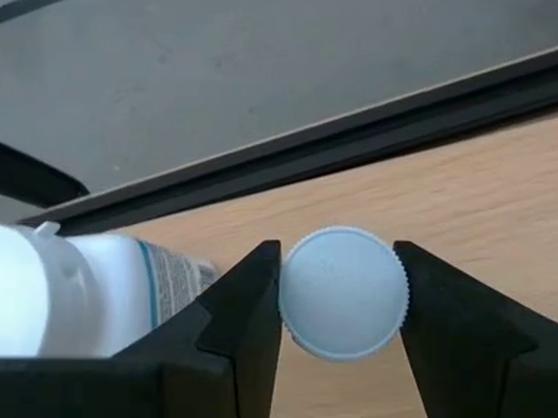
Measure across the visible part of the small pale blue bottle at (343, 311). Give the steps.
Physical size ~ 2.5 cm
Opposite edges: (343, 227), (343, 360)
Apparent size = 360 - 227 = 133 px
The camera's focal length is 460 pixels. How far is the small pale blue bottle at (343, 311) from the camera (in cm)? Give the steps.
Depth = focal length * physical size / apparent size = 460 * 2.5 / 133 = 8.6 cm
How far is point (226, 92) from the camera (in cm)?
122.7
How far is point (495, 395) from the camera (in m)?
0.061
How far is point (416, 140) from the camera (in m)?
0.171
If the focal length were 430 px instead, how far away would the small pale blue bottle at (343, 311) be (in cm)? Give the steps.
Depth = focal length * physical size / apparent size = 430 * 2.5 / 133 = 8.1 cm
